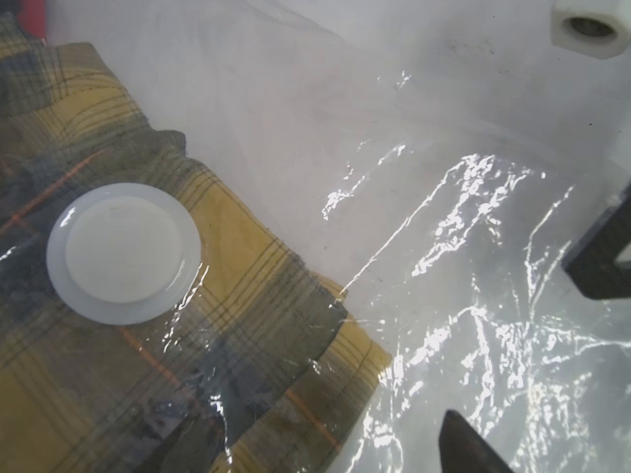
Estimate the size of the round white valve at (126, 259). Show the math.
True size ≈ 6.2 cm
Opposite edges: (91, 189), (155, 317)
Apparent size = sqrt((155 - 91)^2 + (317 - 189)^2) = 143 px
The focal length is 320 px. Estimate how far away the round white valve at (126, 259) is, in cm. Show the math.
Depth = focal length * true size / apparent size = 320 * 6.2 / 143 = 13.9 cm
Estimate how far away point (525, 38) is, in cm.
25.7
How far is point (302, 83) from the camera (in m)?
0.220
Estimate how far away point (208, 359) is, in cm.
14.2
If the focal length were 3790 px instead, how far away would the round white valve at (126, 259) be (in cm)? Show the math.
Depth = focal length * true size / apparent size = 3790 * 6.2 / 143 = 164.3 cm
